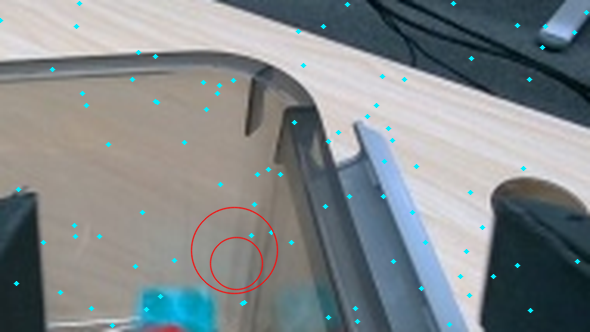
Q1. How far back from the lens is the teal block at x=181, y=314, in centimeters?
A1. 27.3 cm.

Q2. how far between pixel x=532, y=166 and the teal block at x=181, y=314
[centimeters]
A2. 22.8 cm.

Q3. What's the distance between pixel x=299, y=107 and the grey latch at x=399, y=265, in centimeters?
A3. 6.0 cm.

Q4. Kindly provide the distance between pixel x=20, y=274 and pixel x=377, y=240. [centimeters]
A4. 12.4 cm.

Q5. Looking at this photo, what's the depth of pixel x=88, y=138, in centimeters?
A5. 23.7 cm.

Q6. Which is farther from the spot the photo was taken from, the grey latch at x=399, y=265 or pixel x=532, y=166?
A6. Pixel x=532, y=166.

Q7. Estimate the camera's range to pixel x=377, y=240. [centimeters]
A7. 19.0 cm.

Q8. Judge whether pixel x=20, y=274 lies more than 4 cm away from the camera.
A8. Yes.

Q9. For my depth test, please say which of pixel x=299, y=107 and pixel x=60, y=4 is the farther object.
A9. Pixel x=60, y=4.

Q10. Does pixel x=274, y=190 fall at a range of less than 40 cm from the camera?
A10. Yes.

